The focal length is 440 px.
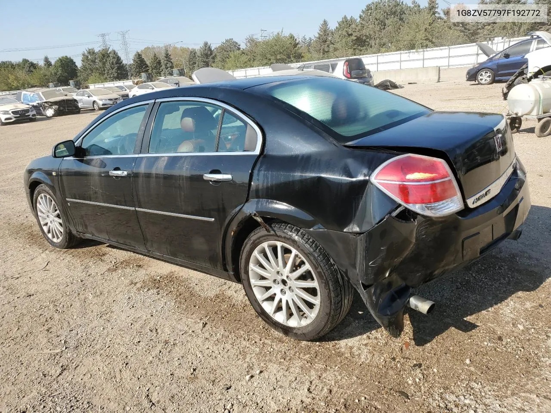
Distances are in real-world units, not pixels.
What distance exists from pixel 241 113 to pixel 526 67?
8.97 metres

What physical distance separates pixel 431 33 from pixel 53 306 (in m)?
63.2

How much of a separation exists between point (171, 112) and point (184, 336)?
1747 millimetres

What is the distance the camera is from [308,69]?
23609 millimetres

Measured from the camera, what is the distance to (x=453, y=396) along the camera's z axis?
89.1 inches

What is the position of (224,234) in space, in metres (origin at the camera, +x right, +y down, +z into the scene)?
(-0.35, 0.20, 3.07)

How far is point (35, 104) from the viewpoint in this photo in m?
28.7

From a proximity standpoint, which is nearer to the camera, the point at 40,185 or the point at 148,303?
the point at 148,303

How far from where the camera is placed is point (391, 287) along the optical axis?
2.44 m

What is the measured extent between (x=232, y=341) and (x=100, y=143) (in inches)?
93.1

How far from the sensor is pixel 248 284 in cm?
306

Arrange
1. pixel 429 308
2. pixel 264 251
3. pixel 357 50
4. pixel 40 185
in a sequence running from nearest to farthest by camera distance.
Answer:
pixel 429 308
pixel 264 251
pixel 40 185
pixel 357 50

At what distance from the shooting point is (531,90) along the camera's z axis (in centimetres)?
789

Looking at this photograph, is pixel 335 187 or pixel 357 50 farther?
pixel 357 50

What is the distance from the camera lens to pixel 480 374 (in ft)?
7.87

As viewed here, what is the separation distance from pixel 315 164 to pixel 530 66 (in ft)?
28.7

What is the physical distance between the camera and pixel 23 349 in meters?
3.13

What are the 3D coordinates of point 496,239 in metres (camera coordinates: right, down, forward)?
(1.38, 0.21, 2.77)

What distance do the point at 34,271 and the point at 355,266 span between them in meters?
3.58

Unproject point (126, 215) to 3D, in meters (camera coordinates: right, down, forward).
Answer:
(-1.29, 0.08, 3.84)

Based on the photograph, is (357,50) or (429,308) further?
(357,50)

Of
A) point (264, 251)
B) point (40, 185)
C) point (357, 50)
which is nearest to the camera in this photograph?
point (264, 251)

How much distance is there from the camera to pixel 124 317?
3.45 meters
